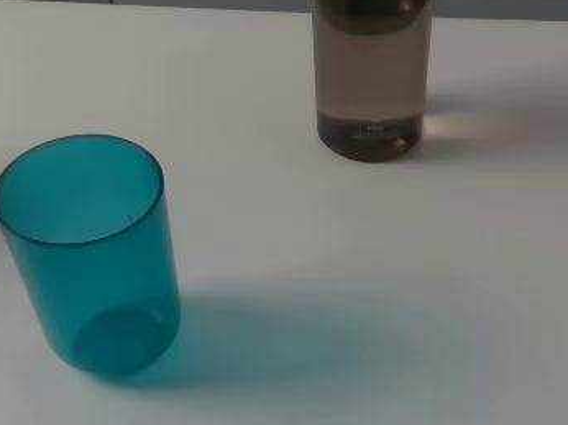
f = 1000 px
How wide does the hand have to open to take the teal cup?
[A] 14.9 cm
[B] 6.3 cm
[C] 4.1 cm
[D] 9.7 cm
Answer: [B]
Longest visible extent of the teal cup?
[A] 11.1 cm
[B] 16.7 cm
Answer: [A]
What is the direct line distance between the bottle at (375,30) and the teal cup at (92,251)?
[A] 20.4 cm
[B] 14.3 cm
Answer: [A]
